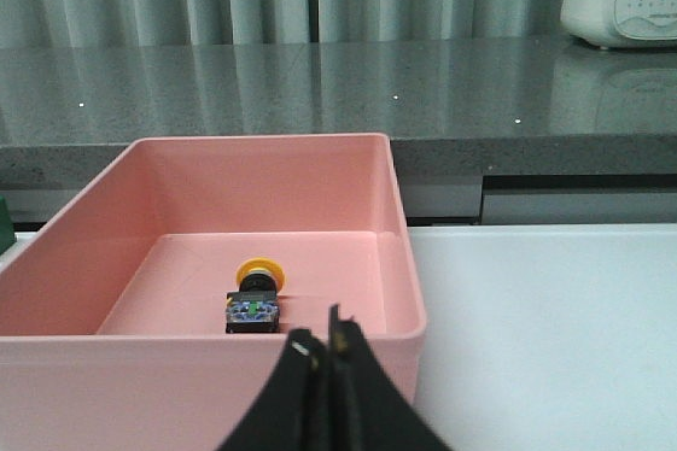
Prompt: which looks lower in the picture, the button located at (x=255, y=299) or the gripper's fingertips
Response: the gripper's fingertips

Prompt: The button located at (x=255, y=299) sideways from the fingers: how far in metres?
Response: left 0.049

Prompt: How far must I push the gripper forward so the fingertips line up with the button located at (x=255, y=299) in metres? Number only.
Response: 0.285

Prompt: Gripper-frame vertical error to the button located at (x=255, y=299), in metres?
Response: down 0.144

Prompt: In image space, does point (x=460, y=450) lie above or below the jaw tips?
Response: below

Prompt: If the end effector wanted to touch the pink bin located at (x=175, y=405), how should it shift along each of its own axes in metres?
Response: left 0.075, then down 0.128, then forward 0.150

